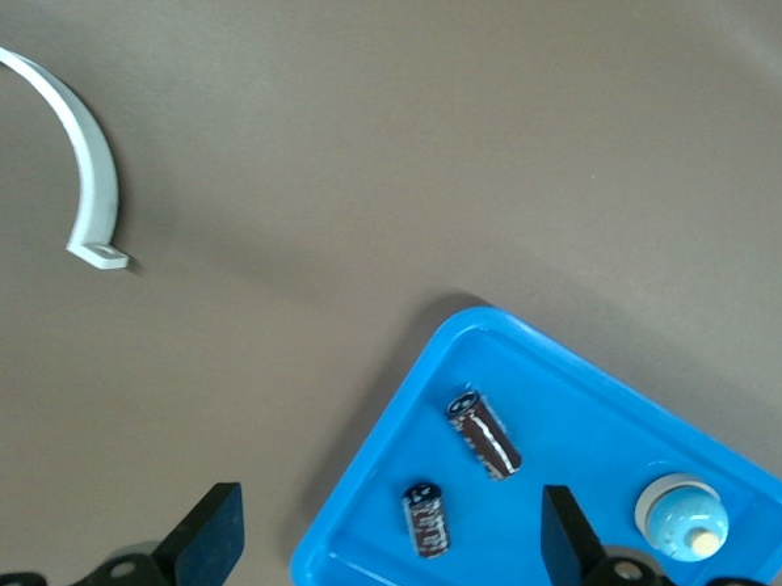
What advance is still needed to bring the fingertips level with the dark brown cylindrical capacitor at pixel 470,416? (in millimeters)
Approximately 185 mm.
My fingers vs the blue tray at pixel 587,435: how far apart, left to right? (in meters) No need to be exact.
0.13 m right.
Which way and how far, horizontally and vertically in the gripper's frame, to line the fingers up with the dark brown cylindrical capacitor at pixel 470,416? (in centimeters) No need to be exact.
4 cm right, 2 cm down.
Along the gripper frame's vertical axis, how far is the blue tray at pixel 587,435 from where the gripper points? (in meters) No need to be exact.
0.05 m down.
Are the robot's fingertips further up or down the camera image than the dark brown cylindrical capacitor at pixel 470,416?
Down.
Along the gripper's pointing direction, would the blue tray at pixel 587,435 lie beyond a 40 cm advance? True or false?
False.
